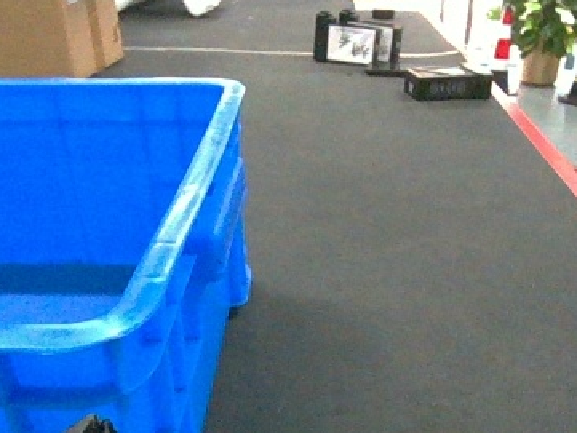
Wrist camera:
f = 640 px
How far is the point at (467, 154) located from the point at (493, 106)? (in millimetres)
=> around 239 mm
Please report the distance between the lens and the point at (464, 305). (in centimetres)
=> around 53.7 cm
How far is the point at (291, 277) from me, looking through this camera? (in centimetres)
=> around 57.9 cm
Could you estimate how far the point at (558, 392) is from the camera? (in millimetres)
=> around 430 mm
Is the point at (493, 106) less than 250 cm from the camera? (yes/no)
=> yes
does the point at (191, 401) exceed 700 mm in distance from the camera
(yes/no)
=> no
